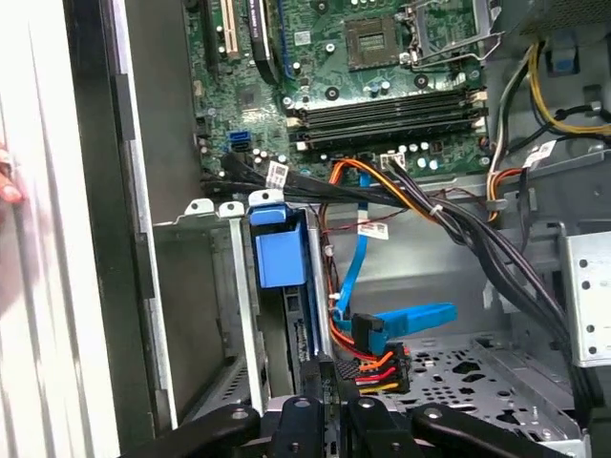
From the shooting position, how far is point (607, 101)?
0.31 m

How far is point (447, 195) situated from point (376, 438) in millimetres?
267

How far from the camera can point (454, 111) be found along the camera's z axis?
312 mm

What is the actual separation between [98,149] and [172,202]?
71 millimetres

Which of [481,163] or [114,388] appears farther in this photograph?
[481,163]

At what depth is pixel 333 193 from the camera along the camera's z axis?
262 millimetres

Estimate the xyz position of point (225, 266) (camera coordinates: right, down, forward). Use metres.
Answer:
(-0.071, 0.031, 0.346)

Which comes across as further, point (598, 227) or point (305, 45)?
point (305, 45)

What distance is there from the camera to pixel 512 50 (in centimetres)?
30.6

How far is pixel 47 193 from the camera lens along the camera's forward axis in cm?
36.6

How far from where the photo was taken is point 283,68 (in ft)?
1.02

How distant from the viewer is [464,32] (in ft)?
1.02

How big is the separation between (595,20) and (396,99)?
0.15m

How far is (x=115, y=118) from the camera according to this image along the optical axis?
17.6cm

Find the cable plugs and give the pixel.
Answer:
(334,377)

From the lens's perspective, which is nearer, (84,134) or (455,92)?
(84,134)

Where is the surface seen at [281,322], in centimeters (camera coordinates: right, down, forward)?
(-1.1, 4.5, 19.2)

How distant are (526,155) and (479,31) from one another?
109 millimetres
